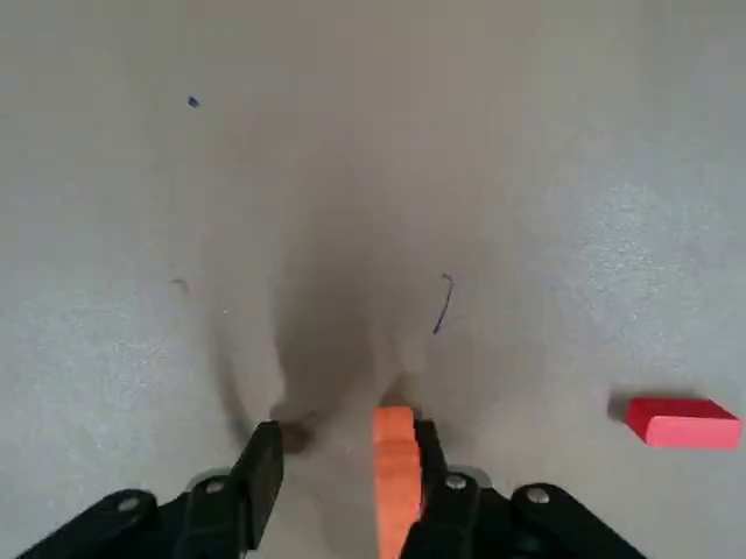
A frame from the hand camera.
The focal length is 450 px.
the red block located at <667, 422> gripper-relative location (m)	right 0.11, up 0.01, back 0.01
